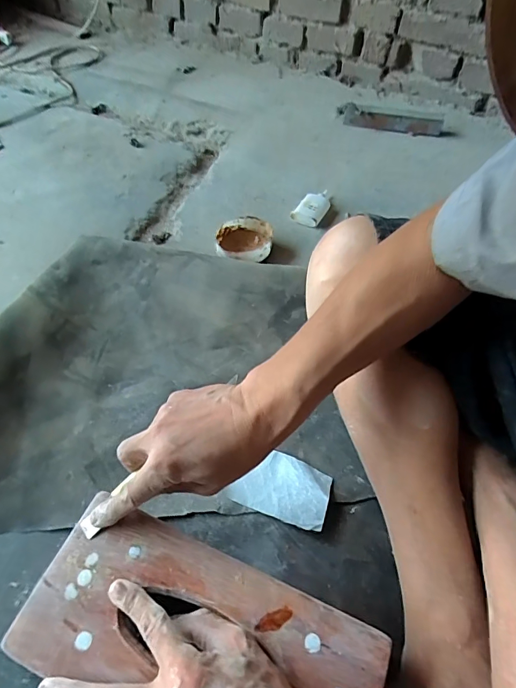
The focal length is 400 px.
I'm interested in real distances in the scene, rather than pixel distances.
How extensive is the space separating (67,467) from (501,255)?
1.522ft

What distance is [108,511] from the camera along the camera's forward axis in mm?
317

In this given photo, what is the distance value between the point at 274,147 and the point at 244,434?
0.781 m

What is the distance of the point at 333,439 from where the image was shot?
0.480 m

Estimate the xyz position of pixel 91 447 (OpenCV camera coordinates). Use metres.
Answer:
(-0.195, 0.121, 0.463)

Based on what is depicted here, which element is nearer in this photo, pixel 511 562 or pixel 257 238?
pixel 511 562

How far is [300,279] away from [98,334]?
11.97 inches

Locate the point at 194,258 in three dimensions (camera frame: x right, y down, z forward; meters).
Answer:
(-0.099, -0.133, 0.619)

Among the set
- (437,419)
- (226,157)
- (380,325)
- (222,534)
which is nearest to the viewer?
(380,325)

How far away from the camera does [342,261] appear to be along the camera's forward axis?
1.311 ft

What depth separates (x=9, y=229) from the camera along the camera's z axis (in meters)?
0.712

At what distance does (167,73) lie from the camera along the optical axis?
1112 mm

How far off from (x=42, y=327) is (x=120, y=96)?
82.5 cm

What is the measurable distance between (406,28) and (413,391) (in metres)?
0.973

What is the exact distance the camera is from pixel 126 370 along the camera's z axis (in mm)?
528

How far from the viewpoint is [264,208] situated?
76.7 centimetres

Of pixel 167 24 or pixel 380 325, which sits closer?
pixel 380 325

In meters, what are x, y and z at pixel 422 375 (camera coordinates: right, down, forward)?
(0.149, 0.029, 0.361)

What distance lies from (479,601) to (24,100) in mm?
1338

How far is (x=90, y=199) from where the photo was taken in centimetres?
78.9

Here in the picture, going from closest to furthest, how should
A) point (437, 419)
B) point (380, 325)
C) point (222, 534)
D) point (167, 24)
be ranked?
point (380, 325), point (437, 419), point (222, 534), point (167, 24)

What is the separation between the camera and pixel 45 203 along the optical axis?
773 millimetres

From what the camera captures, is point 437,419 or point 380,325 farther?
point 437,419
